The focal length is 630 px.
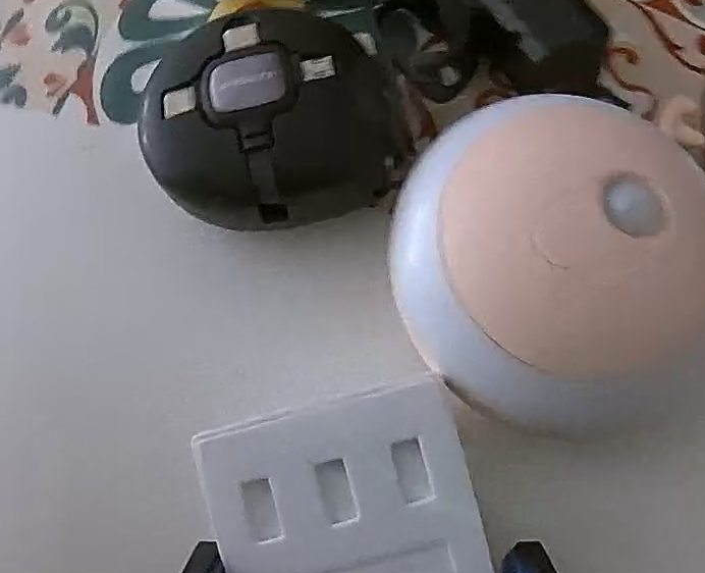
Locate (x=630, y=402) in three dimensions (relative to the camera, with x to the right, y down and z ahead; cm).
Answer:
(4.9, 1.9, 10.1)

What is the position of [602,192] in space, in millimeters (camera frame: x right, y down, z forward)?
(44, -18, 104)

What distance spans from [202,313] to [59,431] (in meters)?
0.046

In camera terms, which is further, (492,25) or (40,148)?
(40,148)

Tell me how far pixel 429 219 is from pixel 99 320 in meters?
0.084

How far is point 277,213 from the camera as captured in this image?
13.0cm

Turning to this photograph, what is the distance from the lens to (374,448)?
108mm

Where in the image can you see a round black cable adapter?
(267,124)

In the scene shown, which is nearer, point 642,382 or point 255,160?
point 642,382

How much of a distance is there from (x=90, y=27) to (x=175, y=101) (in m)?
0.076

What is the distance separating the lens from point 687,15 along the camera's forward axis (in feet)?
0.502

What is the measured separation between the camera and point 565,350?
10.0 centimetres

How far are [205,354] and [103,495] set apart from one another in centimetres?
4.1

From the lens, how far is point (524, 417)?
0.106 m

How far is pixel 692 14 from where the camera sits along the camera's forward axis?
0.502ft

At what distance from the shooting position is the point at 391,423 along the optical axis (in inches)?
4.31

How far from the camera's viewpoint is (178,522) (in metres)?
0.129
